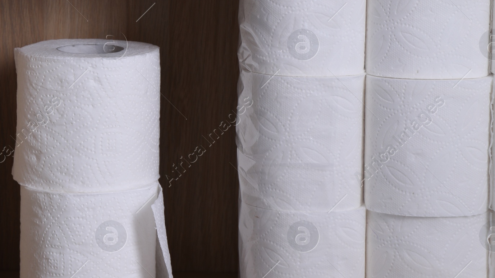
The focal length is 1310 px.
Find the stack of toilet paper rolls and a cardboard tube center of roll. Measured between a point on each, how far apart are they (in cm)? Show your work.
Stack of toilet paper rolls: at (303, 137), depth: about 88.3 cm
Cardboard tube center of roll: at (91, 48), depth: about 96.0 cm
Difference in the image plane: about 15.8 cm
Depth difference = 96.0 - 88.3 = 7.7 cm
Distance = sqrt(difference in the image plane^2 + depth difference^2) = sqrt(15.8^2 + 7.7^2) = 17.6 cm
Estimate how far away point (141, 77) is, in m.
0.92
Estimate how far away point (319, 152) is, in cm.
88.3
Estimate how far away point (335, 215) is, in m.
0.89
